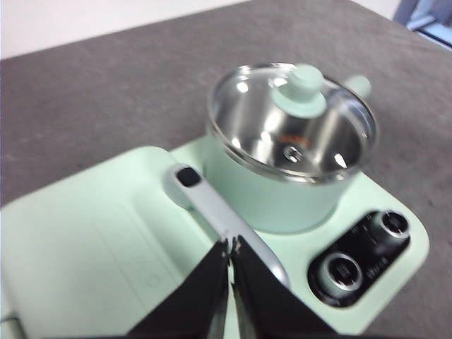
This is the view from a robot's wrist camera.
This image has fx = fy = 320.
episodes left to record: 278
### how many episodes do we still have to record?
There are 278 episodes left to record.

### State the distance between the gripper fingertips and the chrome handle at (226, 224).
117 mm

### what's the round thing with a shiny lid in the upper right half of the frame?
It's a cooking pot with a lid on.

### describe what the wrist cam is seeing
A pale green tabletop cooking appliance with a lidded pot, a grey handle and two dark knobs sits on a dark brown surface, with black gripper fingers at the bottom edge.

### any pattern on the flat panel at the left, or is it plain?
The flat panel at the left looks plain, with no visible pattern.

